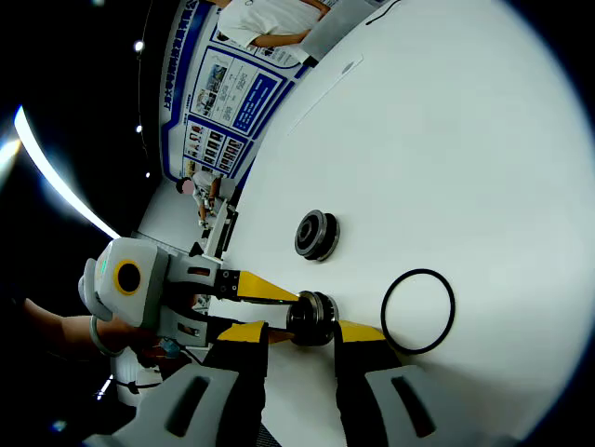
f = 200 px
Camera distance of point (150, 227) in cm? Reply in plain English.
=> Looking through the camera, point (150, 227) is about 366 cm away.
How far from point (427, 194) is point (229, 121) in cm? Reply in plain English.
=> Taking depth into account, point (229, 121) and point (427, 194) are 299 cm apart.
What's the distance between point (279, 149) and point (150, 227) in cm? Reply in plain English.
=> As the crow flies, point (279, 149) to point (150, 227) is 472 cm.
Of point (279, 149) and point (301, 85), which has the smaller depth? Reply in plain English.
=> Comparing point (279, 149) with point (301, 85), the nearer to the camera is point (279, 149).
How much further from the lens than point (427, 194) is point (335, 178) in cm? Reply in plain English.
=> The depth of point (335, 178) exceeds that of point (427, 194) by 10 cm.
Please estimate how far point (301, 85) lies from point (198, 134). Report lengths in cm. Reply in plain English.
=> Point (301, 85) and point (198, 134) sit about 268 cm from each other.
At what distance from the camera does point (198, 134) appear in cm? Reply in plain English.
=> The camera is separated from point (198, 134) by 265 cm.
